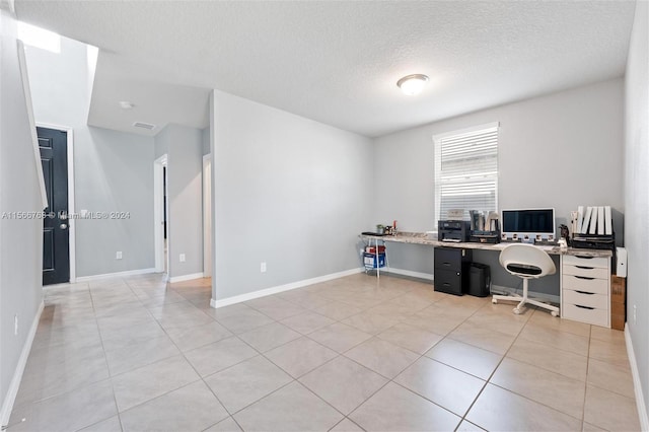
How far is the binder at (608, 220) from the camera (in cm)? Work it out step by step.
Endpoints: (607, 205), (608, 235)
True size: about 30.5 cm
Apparent size = sqrt((608 - 607)^2 + (235 - 205)^2) = 30 px
Focal length: about 280 px
Depth = focal length * true size / apparent size = 280 * 30.5 / 30 = 284.7 cm
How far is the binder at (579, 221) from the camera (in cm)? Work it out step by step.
Endpoints: (580, 205), (576, 234)
True size: about 31.4 cm
Apparent size = sqrt((580 - 576)^2 + (234 - 205)^2) = 29 px
Depth = focal length * true size / apparent size = 280 * 31.4 / 29 = 303.2 cm
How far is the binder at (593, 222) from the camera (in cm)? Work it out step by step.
Endpoints: (595, 206), (591, 234)
True size: about 29.4 cm
Apparent size = sqrt((595 - 591)^2 + (234 - 206)^2) = 28 px
Depth = focal length * true size / apparent size = 280 * 29.4 / 28 = 294.0 cm
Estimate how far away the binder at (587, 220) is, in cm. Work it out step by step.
Endpoints: (589, 206), (583, 234)
True size: about 30.1 cm
Apparent size = sqrt((589 - 583)^2 + (234 - 206)^2) = 29 px
Depth = focal length * true size / apparent size = 280 * 30.1 / 29 = 290.6 cm
